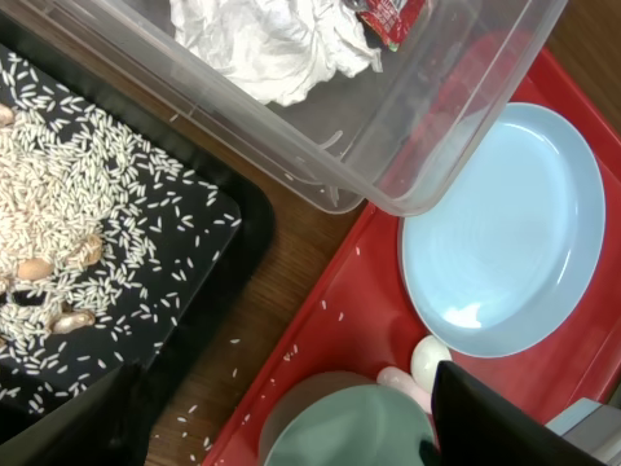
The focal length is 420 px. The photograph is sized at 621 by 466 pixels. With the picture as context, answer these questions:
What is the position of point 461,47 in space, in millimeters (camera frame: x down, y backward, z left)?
(-120, -275, -98)

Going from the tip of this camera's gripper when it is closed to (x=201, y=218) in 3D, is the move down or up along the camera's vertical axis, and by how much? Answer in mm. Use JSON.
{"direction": "up", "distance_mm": 43}

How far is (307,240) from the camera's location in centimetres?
27.7

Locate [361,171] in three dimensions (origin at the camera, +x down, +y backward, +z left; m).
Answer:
(-0.040, -0.274, -0.033)

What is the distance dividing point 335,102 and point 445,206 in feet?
0.365

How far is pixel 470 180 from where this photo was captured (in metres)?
0.310

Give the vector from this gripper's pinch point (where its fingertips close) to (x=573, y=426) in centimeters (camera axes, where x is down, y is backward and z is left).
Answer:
(4.7, -8.2, -11.4)

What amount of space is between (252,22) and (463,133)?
12.8cm

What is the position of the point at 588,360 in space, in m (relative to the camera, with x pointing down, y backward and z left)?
(0.116, -0.388, -0.252)

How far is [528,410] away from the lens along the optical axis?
370mm

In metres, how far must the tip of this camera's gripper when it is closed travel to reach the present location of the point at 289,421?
0.185

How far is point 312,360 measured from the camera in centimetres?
28.8

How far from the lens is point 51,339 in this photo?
226mm

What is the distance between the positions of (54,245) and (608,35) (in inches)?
16.95

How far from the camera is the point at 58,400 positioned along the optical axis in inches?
9.13

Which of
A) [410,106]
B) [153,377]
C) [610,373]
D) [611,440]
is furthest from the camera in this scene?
[610,373]

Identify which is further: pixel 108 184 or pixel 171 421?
pixel 171 421

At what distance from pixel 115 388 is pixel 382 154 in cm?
23.0

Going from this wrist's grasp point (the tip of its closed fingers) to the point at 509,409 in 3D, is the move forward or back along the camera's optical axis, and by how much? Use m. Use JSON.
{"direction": "back", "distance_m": 0.024}

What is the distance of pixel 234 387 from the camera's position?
0.898 feet

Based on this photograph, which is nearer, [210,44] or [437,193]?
[437,193]

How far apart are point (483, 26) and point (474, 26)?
2.1cm

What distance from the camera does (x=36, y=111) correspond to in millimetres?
209

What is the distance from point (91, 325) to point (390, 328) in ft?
0.646

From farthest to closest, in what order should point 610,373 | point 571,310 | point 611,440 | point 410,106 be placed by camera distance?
1. point 610,373
2. point 571,310
3. point 410,106
4. point 611,440

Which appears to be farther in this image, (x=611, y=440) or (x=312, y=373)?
(x=312, y=373)

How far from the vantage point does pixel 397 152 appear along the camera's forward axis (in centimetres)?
27.7
